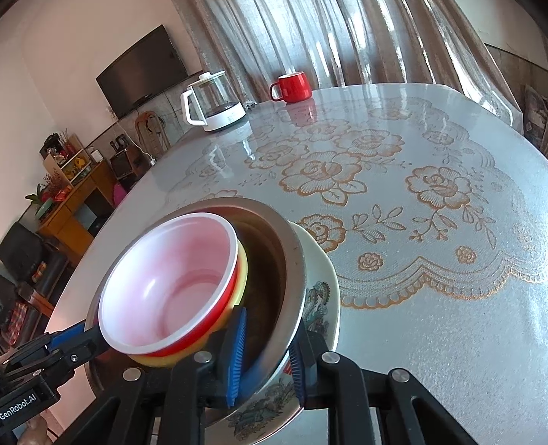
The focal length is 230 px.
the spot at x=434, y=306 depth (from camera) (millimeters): 136
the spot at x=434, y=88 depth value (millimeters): 518
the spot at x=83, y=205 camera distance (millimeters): 2350
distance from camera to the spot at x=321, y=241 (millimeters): 218
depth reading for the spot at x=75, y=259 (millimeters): 1846
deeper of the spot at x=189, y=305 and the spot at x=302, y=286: spot at x=189, y=305
